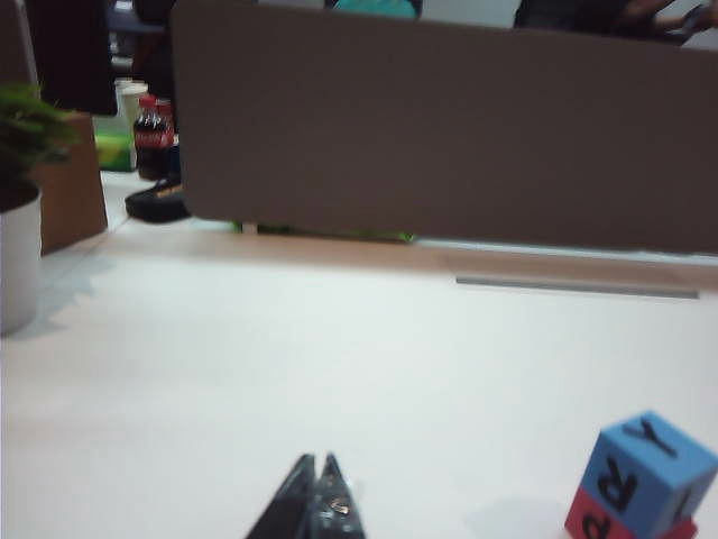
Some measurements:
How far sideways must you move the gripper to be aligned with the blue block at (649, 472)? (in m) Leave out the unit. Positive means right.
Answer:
0.172
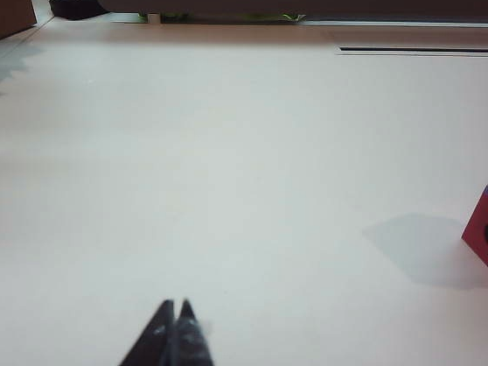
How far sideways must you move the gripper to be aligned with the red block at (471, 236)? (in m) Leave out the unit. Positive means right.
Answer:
0.197
